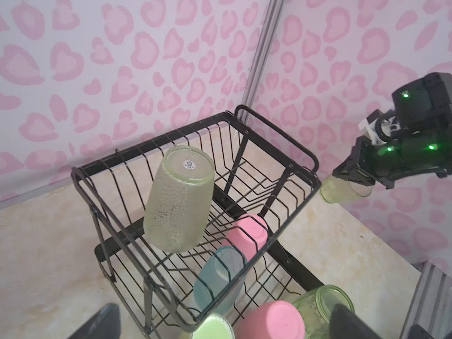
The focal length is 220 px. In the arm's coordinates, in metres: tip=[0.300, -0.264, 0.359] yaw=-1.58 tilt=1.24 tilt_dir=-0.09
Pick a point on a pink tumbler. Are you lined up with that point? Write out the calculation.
Pink tumbler: pixel (269, 335)
Spot straight below the gripper: below the picture
Offset right in the picture ≈ 0.118 m
Offset up in the picture ≈ 0.047 m
Picture right, in the arm's axes = (cos(yaw), sin(yaw)) = (cos(-1.58), sin(-1.58)) = (-0.009, -1.000)
Picture up, in the arm's axes = (-sin(yaw), cos(yaw)) = (1.000, -0.009)
Move = offset right × picture right + offset up × picture up = 0.118 × (-0.009, -1.000) + 0.047 × (1.000, -0.009) = (0.046, -0.118) m
Target = tip + move = (0.300, -0.264) + (0.046, -0.118) = (0.346, -0.382) m
Distance to move = √(0.046² + (-0.118)²) = 0.127 m
Lined up (within 0.02 m)? 0.127 ≥ 0.02, so no
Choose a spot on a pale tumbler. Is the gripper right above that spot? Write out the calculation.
Pale tumbler: pixel (178, 205)
Spot straight below the gripper: below the picture
Offset right in the picture ≈ -0.026 m
Offset up in the picture ≈ 0.115 m
Picture right, in the arm's axes = (cos(yaw), sin(yaw)) = (cos(-1.58), sin(-1.58)) = (-0.009, -1.000)
Picture up, in the arm's axes = (-sin(yaw), cos(yaw)) = (1.000, -0.009)
Move = offset right × picture right + offset up × picture up = -0.026 × (-0.009, -1.000) + 0.115 × (1.000, -0.009) = (0.115, 0.025) m
Target = tip + move = (0.300, -0.264) + (0.115, 0.025) = (0.415, -0.239) m
Distance to move = √(0.115² + 0.025²) = 0.118 m
Lined up (within 0.02 m)? 0.118 ≥ 0.02, so no
